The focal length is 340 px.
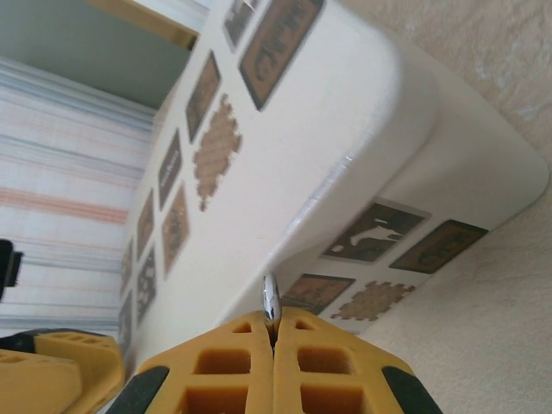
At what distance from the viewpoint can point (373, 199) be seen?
8.9cm

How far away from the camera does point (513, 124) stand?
0.127 meters

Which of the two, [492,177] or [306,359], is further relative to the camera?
[492,177]

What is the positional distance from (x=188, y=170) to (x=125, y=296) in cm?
12.7

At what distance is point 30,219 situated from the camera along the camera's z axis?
657mm

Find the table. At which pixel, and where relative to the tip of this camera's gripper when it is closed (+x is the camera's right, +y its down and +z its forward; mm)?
[483, 328], offset (75, 10, 27)

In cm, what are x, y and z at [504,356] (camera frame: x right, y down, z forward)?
(7.8, 5.1, 11.4)

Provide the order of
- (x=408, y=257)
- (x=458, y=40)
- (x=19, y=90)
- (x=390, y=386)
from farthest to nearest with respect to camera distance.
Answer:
(x=19, y=90) → (x=458, y=40) → (x=408, y=257) → (x=390, y=386)

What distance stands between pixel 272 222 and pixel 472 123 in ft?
0.190

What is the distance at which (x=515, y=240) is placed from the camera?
0.118 meters

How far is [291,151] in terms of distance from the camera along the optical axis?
0.093 m

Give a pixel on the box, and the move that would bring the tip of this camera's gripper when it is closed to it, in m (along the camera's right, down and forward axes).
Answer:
(345, 147), offset (0.015, -0.047, -0.019)

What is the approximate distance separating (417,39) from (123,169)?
72.8 centimetres

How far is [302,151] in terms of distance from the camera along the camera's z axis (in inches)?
3.47

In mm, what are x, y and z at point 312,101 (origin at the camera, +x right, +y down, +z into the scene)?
(10, -27, 89)

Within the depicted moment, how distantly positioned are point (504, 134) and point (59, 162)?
0.793 m

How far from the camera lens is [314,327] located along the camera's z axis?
81 mm

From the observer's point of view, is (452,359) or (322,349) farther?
(452,359)

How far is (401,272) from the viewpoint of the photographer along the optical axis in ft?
0.427
